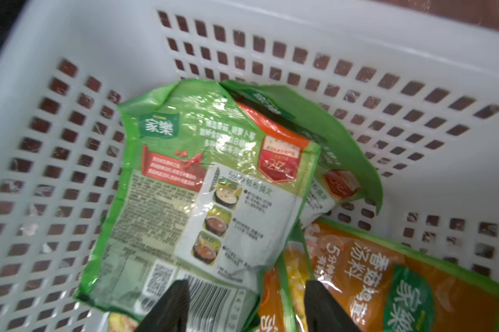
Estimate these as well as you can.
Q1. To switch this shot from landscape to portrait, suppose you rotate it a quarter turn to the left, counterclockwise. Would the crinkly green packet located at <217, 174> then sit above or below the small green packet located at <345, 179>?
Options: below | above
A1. below

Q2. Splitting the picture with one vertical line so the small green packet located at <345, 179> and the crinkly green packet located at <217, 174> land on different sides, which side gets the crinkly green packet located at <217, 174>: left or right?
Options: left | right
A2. left

